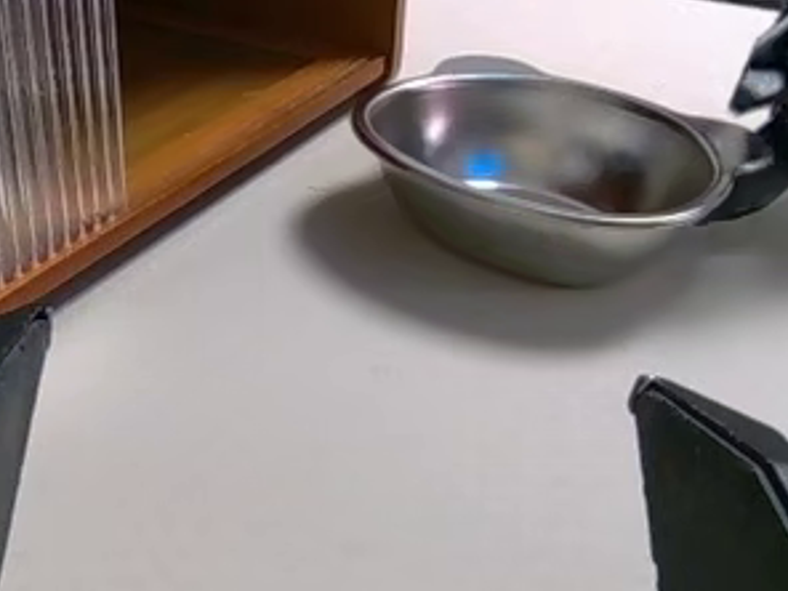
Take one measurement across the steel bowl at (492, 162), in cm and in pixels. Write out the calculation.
True size ≈ 12.7 cm
Endpoints: (356, 125), (705, 220)
Apparent size = sqrt((705 - 356)^2 + (220 - 125)^2) = 362 px
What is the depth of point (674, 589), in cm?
10.1
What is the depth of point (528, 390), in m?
0.316
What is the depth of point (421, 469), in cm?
28.4
